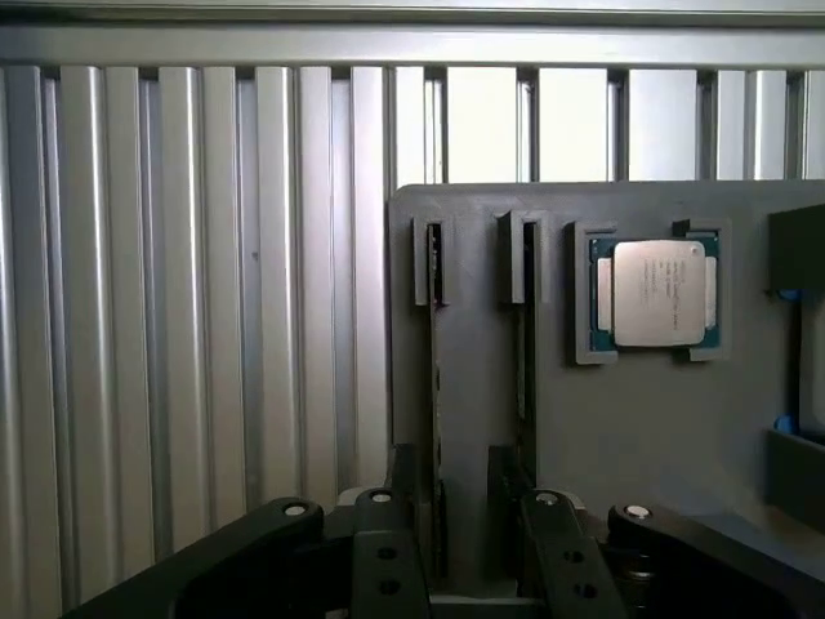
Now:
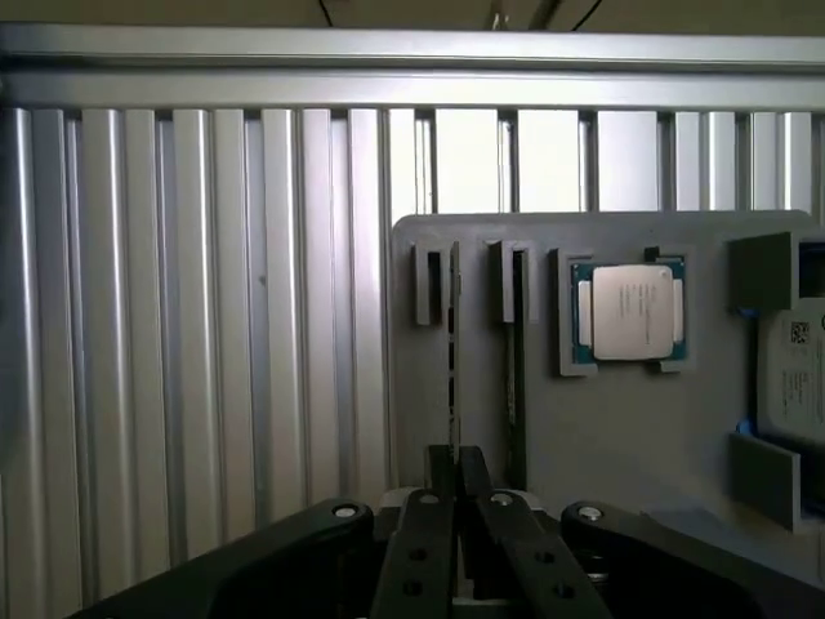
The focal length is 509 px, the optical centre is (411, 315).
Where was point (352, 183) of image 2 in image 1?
[354, 150]
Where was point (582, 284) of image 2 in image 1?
[601, 261]
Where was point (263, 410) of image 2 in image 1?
[256, 396]
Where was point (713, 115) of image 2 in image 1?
[761, 74]
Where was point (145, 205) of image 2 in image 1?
[129, 173]
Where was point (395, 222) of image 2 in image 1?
[395, 192]
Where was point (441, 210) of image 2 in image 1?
[451, 180]
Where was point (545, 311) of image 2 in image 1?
[565, 293]
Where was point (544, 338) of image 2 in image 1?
[563, 322]
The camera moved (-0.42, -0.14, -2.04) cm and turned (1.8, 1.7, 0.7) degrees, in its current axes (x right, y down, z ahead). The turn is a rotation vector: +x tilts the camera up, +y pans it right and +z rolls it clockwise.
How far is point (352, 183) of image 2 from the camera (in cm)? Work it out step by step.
Match in image 1: (354, 150)
Lens distortion: small
Without the rotation = (354, 150) rotated by (-1.8, -1.7, -0.7) degrees = (337, 168)
Shift in x = 337 - 352 = -15 px
Pixels from centre = 337 - 411 = -74 px
Depth = (focal length · move right - pixels from centre · move ahead) / shift = (509 · (-0.42) - (-74) · (-2.04)) / (-15) = (-213.78 - 150.96) / (-15) = -364.74 / (-15) = 24.3 cm
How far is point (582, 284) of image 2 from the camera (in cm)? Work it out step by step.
Match in image 1: (601, 261)
Lens distortion: small
Without the rotation = (601, 261) rotated by (-1.8, -1.7, -0.7) degrees = (583, 275)
Shift in y = 275 - 284 = -9 px, too small to triangulate
Depth by eye ≈ 22.4 cm
